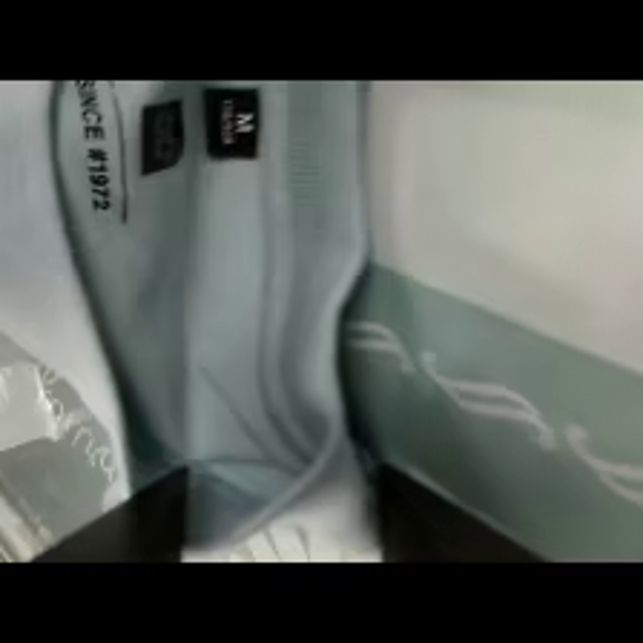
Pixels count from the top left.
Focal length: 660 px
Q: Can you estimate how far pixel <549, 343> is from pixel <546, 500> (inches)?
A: 1.3
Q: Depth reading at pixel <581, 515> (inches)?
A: 4.9
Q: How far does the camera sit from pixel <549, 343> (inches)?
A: 4.7
